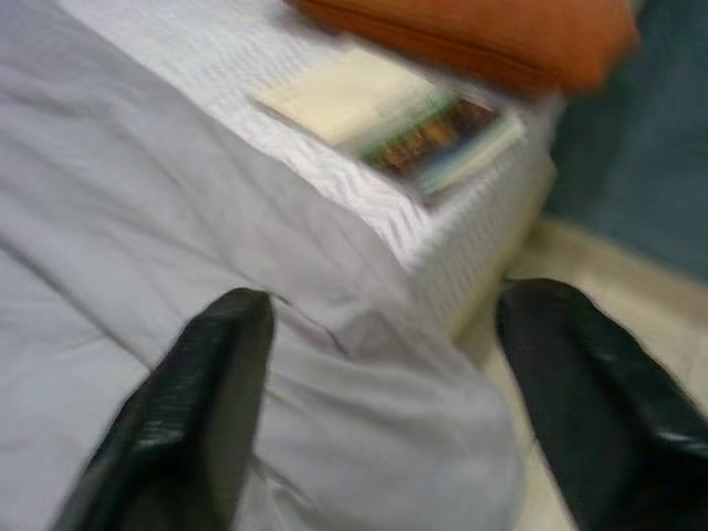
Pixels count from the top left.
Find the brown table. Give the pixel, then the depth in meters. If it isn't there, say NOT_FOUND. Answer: NOT_FOUND
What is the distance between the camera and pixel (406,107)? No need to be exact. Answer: ~0.54 metres
